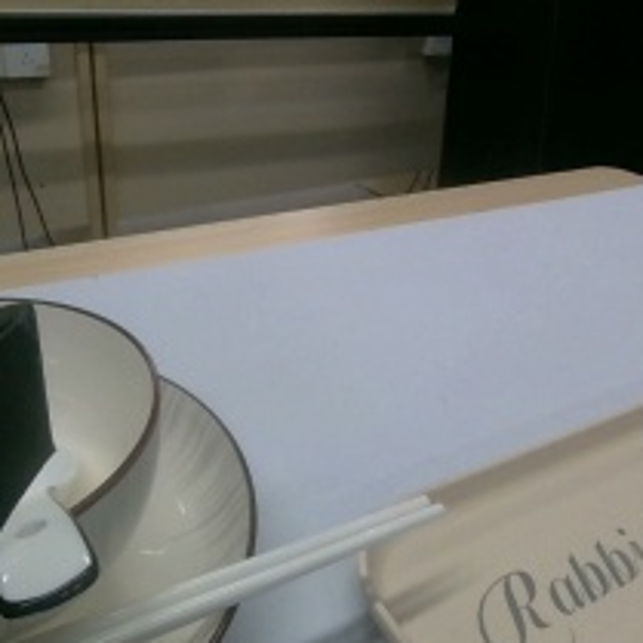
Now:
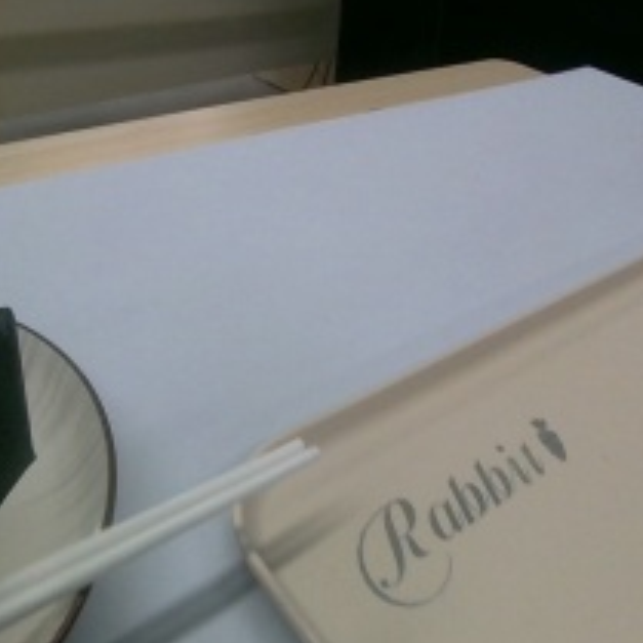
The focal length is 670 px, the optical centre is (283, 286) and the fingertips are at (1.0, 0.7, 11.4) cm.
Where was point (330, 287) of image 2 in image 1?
[445, 368]
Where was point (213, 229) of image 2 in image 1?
[331, 312]
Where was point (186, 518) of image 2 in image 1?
[319, 556]
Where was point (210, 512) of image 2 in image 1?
[346, 551]
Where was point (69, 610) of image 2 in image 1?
[216, 628]
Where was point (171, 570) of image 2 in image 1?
[305, 609]
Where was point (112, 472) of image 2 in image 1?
[255, 510]
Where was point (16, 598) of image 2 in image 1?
[165, 611]
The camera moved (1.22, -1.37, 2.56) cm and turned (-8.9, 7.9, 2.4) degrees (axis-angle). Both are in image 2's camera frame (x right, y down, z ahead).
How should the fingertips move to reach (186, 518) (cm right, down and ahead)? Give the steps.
Same point in image 1: (319, 556)
Lens distortion: small
Without the rotation = (319, 556) rotated by (8.9, -7.9, -2.4) degrees = (235, 442)
Disparity in y = 442 − 518 = -76 px
Pixels from centre = 442 − 286 = 156 px
Depth = (focal length × move down − pixels from centre × move ahead) / disparity = (670 × (-1.37) − 156 × 2.56) / (-76) = (-917.9 − 399.36) / (-76) = -1317.26 / (-76) = 17.3 cm
Right of the camera = (x − centre x) × depth / focal length = (186 − 283) × 17.3 / 670 = -2.5 cm
Down from the camera = (y − centre y) × depth / focal length = (518 − 286) × 17.3 / 670 = 6.0 cm
From the fingertips = (right, down, depth) − fingertips = (-2.5, 6.0, 17.3) − (1.0, 0.7, 11.4) = (-3.5, 5.3, 5.9) cm
Between the fingers? no
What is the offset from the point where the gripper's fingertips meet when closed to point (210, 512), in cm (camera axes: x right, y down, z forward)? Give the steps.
Same point in image 1: (346, 551)
Lens distortion: small
Without the rotation = (346, 551) rotated by (8.9, -7.9, -2.4) degrees = (261, 435)
Disparity in y = 435 − 512 = -77 px
Pixels from centre = 435 − 286 = 149 px
Depth = (focal length × move down − pixels from centre × move ahead) / disparity = (670 × (-1.37) − 149 × 2.56) / (-77) = (-917.9 − 381.44) / (-77) = -1299.34 / (-77) = 16.9 cm
Right of the camera = (x − centre x) × depth / focal length = (210 − 283) × 16.9 / 670 = -1.8 cm
Down from the camera = (y − centre y) × depth / focal length = (512 − 286) × 16.9 / 670 = 5.7 cm
From the fingertips = (right, down, depth) − fingertips = (-1.8, 5.7, 16.9) − (1.0, 0.7, 11.4) = (-2.8, 5.0, 5.5) cm
Between the fingers? no
